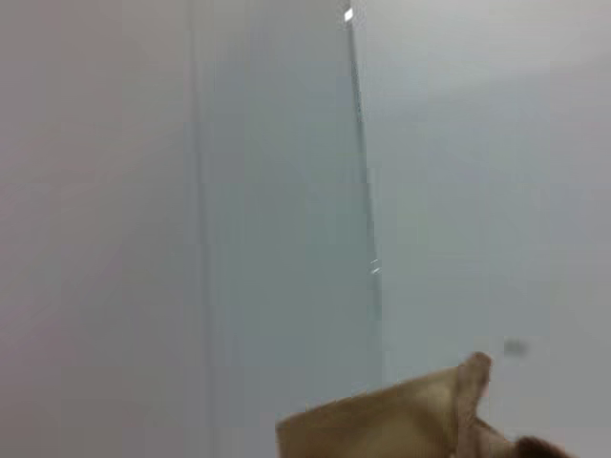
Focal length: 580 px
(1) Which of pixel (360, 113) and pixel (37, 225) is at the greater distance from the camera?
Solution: Pixel (360, 113).
